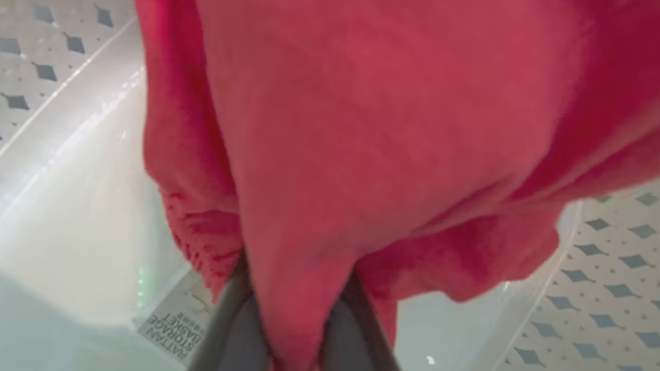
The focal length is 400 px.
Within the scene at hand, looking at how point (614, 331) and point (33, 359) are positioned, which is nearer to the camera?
point (33, 359)

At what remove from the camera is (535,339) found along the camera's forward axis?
174 mm

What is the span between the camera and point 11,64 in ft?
0.291

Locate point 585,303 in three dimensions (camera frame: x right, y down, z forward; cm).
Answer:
(10.1, 4.7, 16.8)

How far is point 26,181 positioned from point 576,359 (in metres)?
0.209

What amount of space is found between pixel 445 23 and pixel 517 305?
0.515ft

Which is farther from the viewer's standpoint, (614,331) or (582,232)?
(582,232)

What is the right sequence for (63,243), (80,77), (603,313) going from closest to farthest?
(80,77) → (63,243) → (603,313)

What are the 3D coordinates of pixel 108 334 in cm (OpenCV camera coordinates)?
(-8.4, 5.7, 14.2)

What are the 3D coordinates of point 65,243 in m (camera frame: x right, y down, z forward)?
(-0.098, 0.022, 0.136)

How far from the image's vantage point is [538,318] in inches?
7.01

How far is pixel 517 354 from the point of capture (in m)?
0.175

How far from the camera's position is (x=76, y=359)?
0.452ft

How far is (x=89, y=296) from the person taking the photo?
13.9cm

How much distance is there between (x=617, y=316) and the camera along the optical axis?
156 millimetres

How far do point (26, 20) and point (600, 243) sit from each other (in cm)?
21.1

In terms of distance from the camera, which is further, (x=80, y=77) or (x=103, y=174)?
(x=103, y=174)

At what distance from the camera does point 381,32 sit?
0.226 ft

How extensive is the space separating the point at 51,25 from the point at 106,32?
20 mm

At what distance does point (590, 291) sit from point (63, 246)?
20.5 centimetres

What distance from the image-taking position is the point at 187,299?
0.495ft

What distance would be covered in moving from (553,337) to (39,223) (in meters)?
0.203

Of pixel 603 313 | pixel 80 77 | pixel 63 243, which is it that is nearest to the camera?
pixel 80 77
